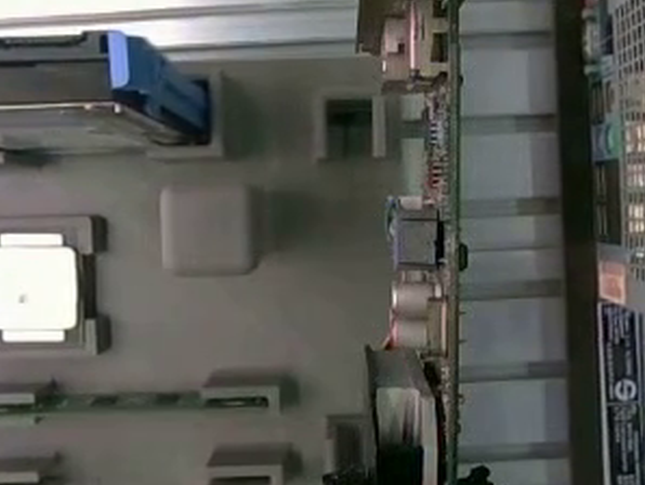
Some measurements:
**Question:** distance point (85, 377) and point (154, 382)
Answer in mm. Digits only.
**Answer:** 33

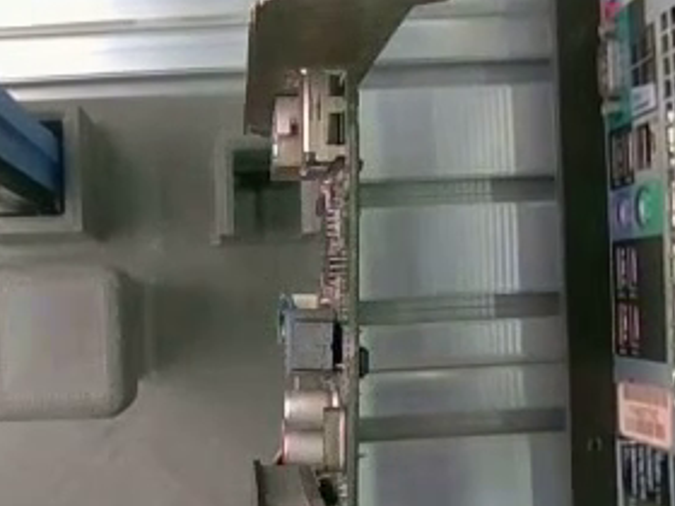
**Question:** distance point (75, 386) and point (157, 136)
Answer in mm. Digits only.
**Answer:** 160

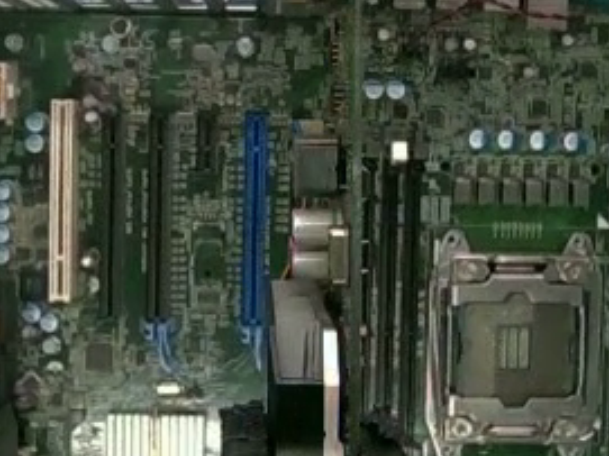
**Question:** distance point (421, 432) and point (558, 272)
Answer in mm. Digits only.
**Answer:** 92

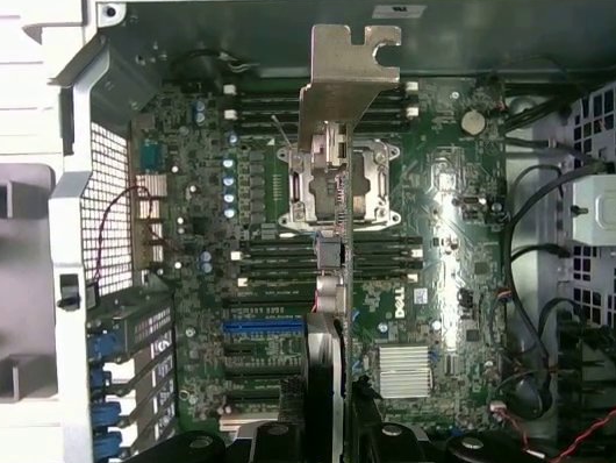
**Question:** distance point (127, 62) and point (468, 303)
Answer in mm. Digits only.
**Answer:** 314

